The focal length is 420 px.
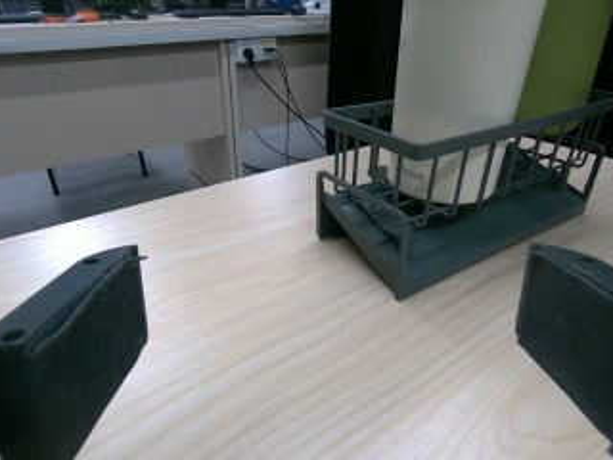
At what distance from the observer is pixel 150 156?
235.2 cm

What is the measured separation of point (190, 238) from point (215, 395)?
165 mm

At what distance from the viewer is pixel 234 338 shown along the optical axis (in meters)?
0.24

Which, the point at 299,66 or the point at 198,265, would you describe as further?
the point at 299,66

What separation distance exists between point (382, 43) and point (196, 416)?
4.747 feet

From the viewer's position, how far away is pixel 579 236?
35.2 cm

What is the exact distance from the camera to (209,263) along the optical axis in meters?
0.31

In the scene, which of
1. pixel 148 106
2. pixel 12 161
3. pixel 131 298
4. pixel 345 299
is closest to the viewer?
pixel 131 298

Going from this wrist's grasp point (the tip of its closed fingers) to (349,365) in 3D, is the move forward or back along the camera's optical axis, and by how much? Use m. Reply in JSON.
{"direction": "forward", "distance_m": 0.112}

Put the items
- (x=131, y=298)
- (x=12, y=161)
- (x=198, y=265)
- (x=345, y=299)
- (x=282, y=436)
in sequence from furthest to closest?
(x=12, y=161) > (x=198, y=265) > (x=345, y=299) > (x=282, y=436) > (x=131, y=298)

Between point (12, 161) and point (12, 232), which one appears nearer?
point (12, 161)

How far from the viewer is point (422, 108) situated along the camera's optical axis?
0.27 meters

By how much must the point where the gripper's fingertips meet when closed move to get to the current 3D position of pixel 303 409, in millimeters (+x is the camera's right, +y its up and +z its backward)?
(-9, -79, -87)

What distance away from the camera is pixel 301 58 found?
1675mm

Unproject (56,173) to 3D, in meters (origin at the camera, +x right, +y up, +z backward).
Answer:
(-1.306, 0.295, -2.137)

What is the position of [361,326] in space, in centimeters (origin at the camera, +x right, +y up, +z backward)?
(3.3, -5.8, -25.1)

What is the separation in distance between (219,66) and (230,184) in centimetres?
122.6

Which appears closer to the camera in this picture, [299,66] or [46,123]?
[46,123]

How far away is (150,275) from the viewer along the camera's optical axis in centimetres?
29.8

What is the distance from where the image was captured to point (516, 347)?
0.24 meters

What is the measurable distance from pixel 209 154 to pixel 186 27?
1.958 ft

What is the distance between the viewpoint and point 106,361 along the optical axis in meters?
0.08

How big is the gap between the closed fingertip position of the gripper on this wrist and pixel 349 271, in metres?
0.19

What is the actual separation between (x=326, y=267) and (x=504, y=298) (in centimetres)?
12.2

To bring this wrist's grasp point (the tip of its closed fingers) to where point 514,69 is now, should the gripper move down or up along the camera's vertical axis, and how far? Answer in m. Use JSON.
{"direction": "up", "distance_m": 0.104}

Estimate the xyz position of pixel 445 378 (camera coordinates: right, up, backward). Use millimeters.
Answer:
(72, -77, -217)

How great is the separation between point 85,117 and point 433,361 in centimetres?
143.5
